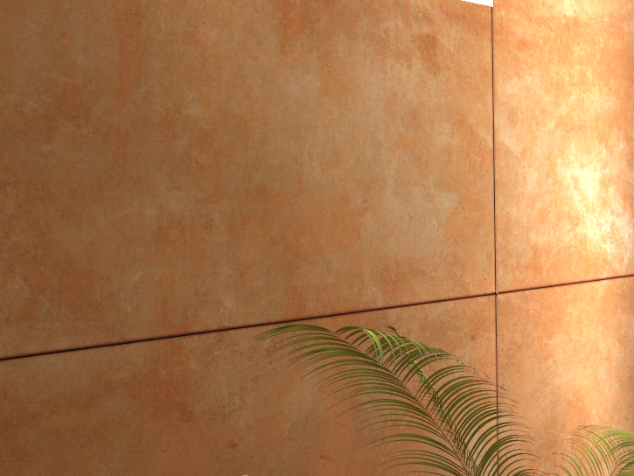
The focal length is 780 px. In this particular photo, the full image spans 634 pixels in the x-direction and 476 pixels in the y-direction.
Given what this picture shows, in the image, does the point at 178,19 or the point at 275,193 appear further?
the point at 275,193

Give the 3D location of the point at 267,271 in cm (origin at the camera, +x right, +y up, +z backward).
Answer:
(-10, -7, -153)

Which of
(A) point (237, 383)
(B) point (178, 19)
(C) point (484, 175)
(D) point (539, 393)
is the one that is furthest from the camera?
(D) point (539, 393)

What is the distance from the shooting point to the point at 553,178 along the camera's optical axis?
2.09 metres

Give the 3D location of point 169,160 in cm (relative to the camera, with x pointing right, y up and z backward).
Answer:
(-27, 14, -139)

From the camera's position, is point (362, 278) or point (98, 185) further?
point (362, 278)

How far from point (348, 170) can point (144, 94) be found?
48 cm

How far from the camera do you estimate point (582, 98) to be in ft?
7.08

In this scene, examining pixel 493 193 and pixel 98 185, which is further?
pixel 493 193

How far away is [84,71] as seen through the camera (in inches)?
50.7

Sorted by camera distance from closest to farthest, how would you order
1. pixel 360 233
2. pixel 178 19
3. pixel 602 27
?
pixel 178 19
pixel 360 233
pixel 602 27

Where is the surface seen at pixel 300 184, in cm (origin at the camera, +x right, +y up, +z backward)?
(-3, 11, -157)

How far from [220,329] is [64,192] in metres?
0.39

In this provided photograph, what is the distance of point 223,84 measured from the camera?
145cm

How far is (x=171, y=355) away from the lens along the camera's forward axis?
1403 mm

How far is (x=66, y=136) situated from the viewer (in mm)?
1274

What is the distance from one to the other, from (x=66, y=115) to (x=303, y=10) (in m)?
0.55

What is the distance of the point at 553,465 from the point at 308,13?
1366 millimetres

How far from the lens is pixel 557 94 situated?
6.85ft

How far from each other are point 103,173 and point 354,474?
2.76 feet

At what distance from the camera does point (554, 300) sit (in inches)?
82.7

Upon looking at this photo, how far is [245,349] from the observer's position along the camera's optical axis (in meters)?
1.50

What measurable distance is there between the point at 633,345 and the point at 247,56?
1.54 m
